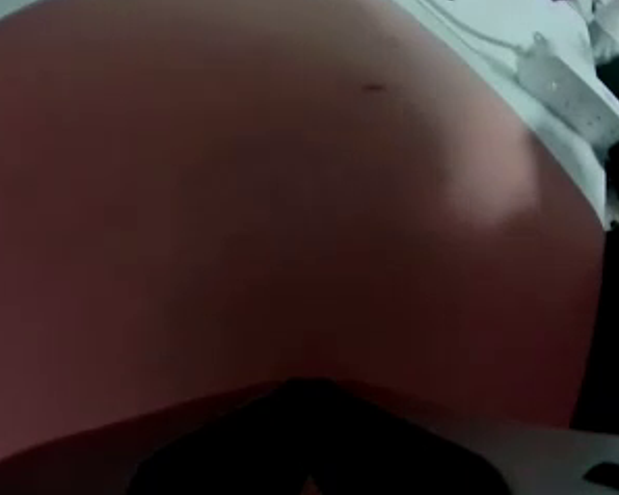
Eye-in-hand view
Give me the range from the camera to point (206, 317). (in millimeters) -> 112 mm
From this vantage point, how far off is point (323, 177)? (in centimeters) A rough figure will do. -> 14 cm
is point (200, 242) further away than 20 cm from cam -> no
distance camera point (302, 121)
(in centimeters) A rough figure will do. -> 14 cm
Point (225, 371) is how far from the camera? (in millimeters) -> 96 mm
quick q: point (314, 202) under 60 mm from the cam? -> no
